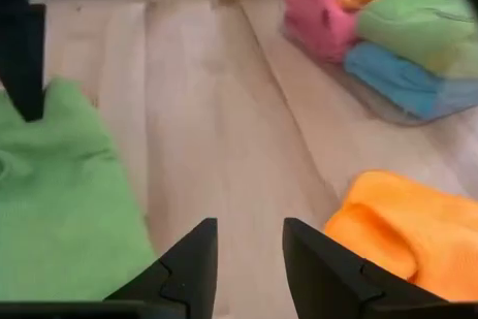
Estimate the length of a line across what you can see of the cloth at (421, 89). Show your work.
True size ≈ 13.0 cm
Edges: (345, 64), (473, 106)
Size in pixels = √((473 - 345)² + (106 - 64)²) = 135 px
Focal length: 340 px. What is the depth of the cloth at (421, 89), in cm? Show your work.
Distance from the camera = focal length · true size / size in pixels = 340 · 13.0 / 135 = 32.7 cm
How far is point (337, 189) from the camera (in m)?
0.265
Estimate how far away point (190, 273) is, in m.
0.068
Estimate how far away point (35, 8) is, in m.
0.215
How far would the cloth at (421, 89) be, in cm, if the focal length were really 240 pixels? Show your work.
Distance from the camera = focal length · true size / size in pixels = 240 · 13.0 / 135 = 23.1 cm
